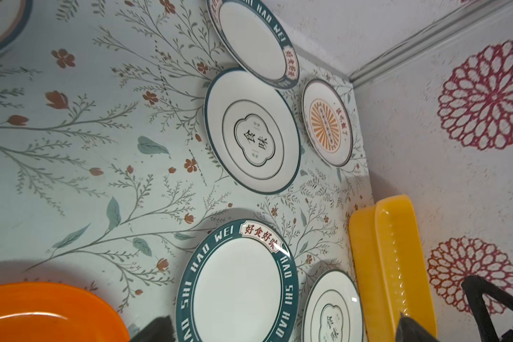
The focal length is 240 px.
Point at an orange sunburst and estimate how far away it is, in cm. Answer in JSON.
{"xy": [323, 118], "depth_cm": 51.3}
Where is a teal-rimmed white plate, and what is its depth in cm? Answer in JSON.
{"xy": [332, 332], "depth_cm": 42.2}
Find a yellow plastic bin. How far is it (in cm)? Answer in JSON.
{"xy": [401, 255], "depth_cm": 64.5}
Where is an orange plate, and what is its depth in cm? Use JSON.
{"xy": [42, 332], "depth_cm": 17.4}
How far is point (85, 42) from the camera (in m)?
0.235
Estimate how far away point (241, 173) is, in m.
0.342
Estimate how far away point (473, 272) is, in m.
0.553
